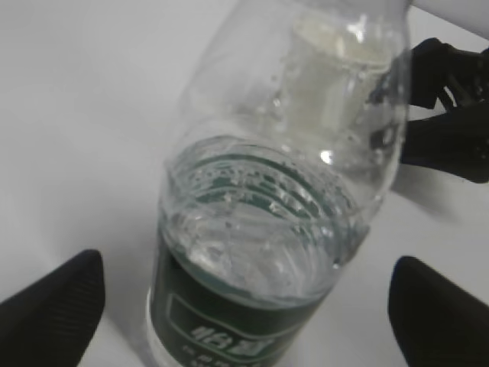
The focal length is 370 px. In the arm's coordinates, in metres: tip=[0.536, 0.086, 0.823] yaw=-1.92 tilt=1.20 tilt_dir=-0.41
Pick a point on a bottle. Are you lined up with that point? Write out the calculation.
Bottle: pixel (306, 152)
Where the gripper would land if lowered vertically: (225, 347)
Error right in the picture ≈ 0.052 m
Error up in the picture ≈ 0.140 m
Picture right, in the arm's axes = (cos(yaw), sin(yaw)) = (cos(-1.92), sin(-1.92)) = (-0.342, -0.940)
Picture up, in the arm's axes = (-sin(yaw), cos(yaw)) = (0.940, -0.342)
Move = error right × picture right + error up × picture up = 0.052 × (-0.342, -0.940) + 0.140 × (0.940, -0.342) = (0.114, -0.097) m
Goal = tip + move = (0.536, 0.086) + (0.114, -0.097) = (0.650, -0.011) m
Distance to move = √(0.114² + (-0.097)²) = 0.150 m
Lined up (within 0.02 m)? 0.150 ≥ 0.02, so no
